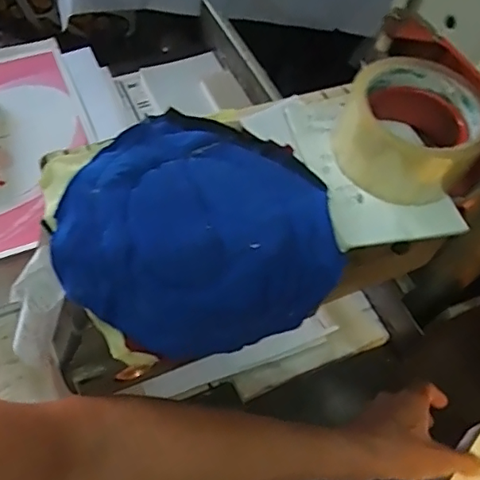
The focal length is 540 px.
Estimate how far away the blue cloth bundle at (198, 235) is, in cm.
37.2
